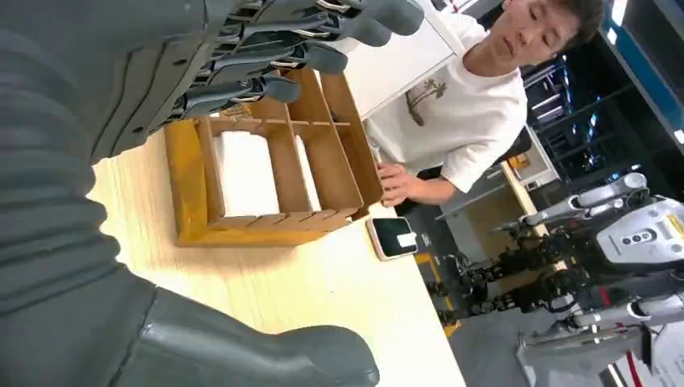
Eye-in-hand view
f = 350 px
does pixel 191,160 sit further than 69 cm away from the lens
No.
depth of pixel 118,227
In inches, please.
10.6 in.
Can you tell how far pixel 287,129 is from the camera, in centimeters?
35.1 cm.
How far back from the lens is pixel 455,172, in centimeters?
84.0 cm.
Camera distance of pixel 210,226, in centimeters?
29.5 cm.
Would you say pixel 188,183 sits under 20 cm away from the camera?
No.
